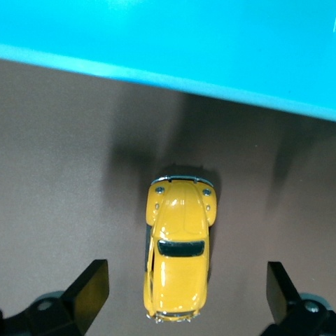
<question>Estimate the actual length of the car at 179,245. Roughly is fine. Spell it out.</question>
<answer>ten centimetres</answer>
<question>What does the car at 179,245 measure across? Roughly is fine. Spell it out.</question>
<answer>four centimetres</answer>
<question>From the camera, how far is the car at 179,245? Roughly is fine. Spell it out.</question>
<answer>eighteen centimetres</answer>
